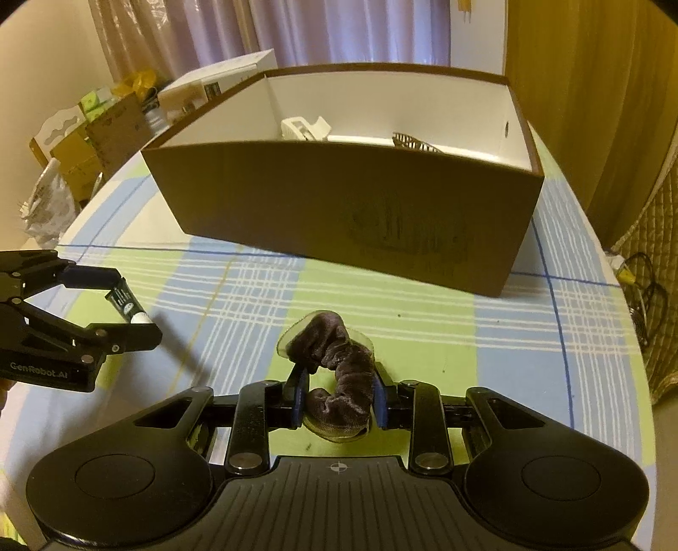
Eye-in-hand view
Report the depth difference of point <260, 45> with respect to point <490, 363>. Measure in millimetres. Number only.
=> 877
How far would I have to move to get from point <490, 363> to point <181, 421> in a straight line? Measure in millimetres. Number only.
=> 200
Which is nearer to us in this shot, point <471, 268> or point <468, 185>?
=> point <468, 185>
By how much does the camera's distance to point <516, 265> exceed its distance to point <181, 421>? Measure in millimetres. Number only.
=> 184
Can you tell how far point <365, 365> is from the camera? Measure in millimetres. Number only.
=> 125
